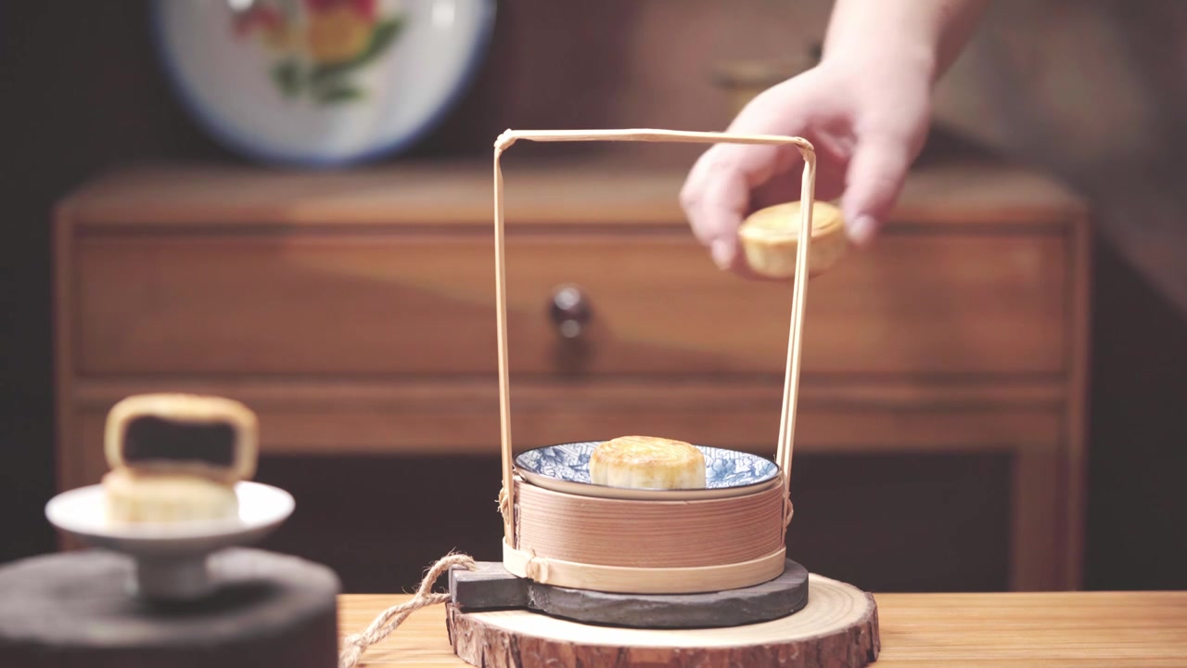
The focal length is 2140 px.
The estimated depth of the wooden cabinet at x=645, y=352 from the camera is 151cm.
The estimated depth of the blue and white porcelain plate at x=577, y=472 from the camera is 102cm.
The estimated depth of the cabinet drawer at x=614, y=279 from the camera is 150cm.
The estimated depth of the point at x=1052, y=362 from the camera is 151cm.
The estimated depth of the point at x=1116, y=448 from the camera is 183cm.
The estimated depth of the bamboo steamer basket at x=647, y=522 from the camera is 92cm.
